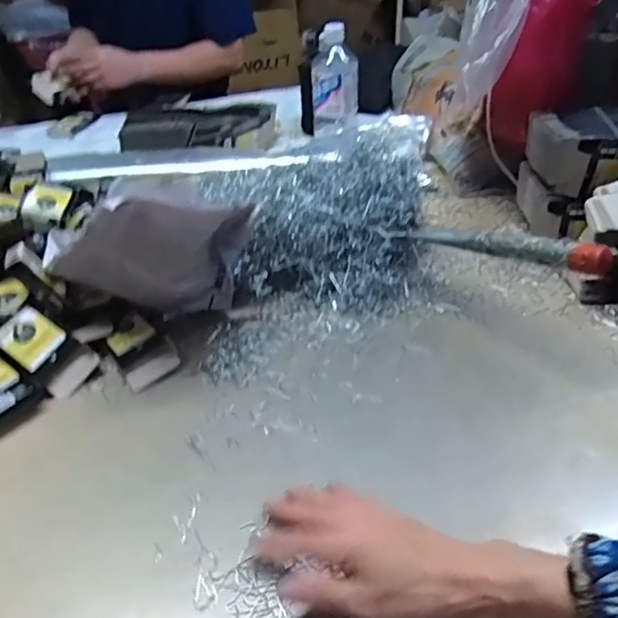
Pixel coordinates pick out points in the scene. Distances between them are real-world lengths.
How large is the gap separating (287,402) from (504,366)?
0.216 metres

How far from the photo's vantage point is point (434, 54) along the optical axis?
0.947 meters

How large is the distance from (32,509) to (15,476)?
1.68 inches

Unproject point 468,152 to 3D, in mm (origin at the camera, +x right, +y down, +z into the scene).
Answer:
(235, -231, 837)

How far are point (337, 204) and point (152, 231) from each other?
222 mm

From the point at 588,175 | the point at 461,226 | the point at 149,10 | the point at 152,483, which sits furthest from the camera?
the point at 149,10

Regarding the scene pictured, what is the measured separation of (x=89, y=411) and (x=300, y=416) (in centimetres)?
20.1

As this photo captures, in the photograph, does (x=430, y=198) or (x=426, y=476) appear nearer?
(x=426, y=476)

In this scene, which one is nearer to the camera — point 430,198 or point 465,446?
point 465,446

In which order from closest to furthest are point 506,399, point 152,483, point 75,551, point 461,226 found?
point 75,551
point 152,483
point 506,399
point 461,226

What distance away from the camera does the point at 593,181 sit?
24.93 inches

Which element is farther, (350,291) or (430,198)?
(430,198)

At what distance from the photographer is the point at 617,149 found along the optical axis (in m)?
0.614

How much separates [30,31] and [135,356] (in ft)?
6.605

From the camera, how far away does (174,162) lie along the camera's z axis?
2.798 feet

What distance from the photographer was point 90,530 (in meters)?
0.440

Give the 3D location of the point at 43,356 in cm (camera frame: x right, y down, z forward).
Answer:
(-26.0, 4.7, 55.3)

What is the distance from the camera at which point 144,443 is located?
504mm

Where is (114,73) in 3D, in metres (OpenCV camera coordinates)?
(-0.398, -0.482, 1.158)

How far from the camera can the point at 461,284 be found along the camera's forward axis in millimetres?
660

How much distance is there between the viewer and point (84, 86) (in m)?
1.183

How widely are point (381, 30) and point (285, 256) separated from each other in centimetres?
229.2

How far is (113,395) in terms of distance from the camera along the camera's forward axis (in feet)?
1.808
